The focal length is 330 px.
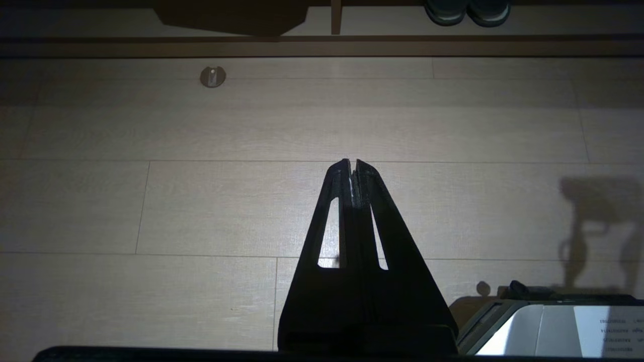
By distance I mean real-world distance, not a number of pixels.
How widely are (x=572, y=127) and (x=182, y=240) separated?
2.738 ft

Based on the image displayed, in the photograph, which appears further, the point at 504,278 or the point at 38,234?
the point at 38,234

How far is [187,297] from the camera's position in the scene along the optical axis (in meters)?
0.616

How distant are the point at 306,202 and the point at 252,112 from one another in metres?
0.233

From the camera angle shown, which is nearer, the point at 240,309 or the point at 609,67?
the point at 240,309

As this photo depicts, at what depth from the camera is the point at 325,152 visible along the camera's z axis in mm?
682

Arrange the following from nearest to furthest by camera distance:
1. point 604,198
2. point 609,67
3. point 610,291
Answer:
point 610,291
point 604,198
point 609,67

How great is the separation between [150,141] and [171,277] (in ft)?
0.960

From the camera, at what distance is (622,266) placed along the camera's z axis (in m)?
0.610

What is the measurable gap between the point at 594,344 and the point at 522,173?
37.5cm

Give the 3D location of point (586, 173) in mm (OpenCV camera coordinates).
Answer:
(538, -24, 658)

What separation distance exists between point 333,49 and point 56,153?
25.18 inches

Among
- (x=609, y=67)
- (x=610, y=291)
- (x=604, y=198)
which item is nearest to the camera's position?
(x=610, y=291)

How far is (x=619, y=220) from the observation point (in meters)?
0.632

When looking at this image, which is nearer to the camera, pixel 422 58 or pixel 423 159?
pixel 423 159

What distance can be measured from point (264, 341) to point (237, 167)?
339mm

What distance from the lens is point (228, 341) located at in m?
0.595

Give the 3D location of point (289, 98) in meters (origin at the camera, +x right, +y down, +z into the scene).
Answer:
(-0.072, -0.188, 0.716)

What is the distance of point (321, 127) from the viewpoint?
2.286ft

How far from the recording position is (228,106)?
71.5 cm

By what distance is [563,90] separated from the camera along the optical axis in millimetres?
702

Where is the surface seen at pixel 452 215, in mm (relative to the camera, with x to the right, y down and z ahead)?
(257, 61, 643)

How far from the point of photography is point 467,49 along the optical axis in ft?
2.287
